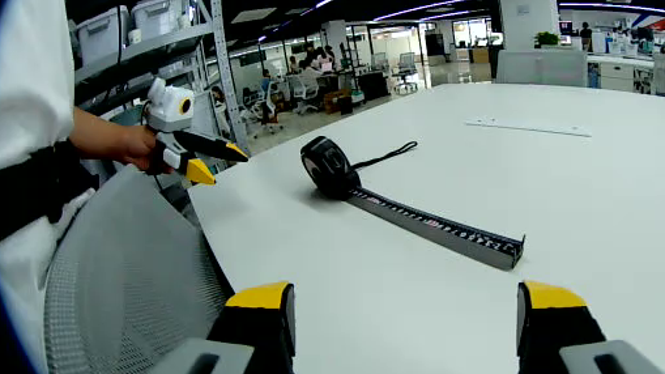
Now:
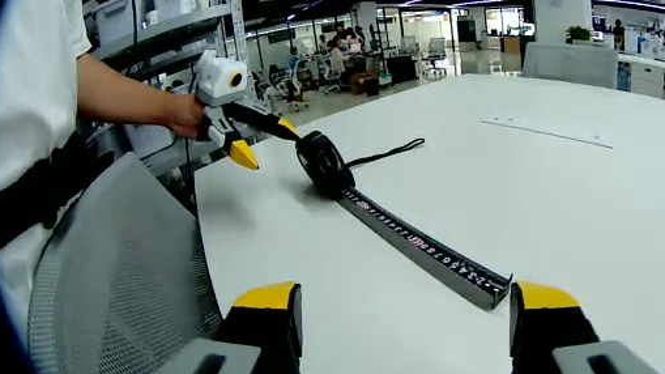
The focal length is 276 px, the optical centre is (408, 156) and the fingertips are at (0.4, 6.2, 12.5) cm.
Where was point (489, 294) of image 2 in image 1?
[506, 255]
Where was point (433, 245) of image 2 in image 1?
[448, 224]
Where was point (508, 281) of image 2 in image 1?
[521, 242]
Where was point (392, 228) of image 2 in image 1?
[406, 216]
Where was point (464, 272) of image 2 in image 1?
[481, 242]
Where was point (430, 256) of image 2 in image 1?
[447, 234]
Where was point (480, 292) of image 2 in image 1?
[497, 255]
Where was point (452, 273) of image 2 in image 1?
[470, 244]
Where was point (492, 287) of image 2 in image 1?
[509, 249]
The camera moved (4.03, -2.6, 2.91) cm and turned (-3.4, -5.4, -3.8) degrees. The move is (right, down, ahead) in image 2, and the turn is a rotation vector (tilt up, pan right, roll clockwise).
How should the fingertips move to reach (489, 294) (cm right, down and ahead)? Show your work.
Same point in image 1: (506, 255)
Lens distortion: too large to triangulate
Depth by eye: about 18.8 cm
Right of the camera: about 6.2 cm
Down from the camera: about 10.7 cm
Offset = (right, down, depth) - fingertips = (6.2, 10.7, 18.8) - (0.4, 6.2, 12.5) = (5.8, 4.5, 6.3) cm
Would closing now pinch that exact spot? no
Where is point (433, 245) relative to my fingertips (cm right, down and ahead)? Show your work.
Same point in image 1: (448, 224)
Lens distortion: small
With the camera's turn undone = (448, 224) rotated by (3.4, 5.4, 3.8) degrees = (470, 211)
Parallax in x = 470 - 433 = 37 px
Pixels from centre = 470 - 408 = 62 px
Depth = (focal length * move right - pixels from centre * move ahead) / parallax = (276 * 4.03 - 62 * 2.91) / 37 = (1112.28 - 180.42) / 37 = 931.86 / 37 = 25.2 cm
Right of the camera: about 2.3 cm
Down from the camera: about 8.3 cm
Offset = (right, down, depth) - fingertips = (2.3, 8.3, 25.2) - (0.4, 6.2, 12.5) = (1.9, 2.1, 12.7) cm
Would closing now pinch that exact spot? no
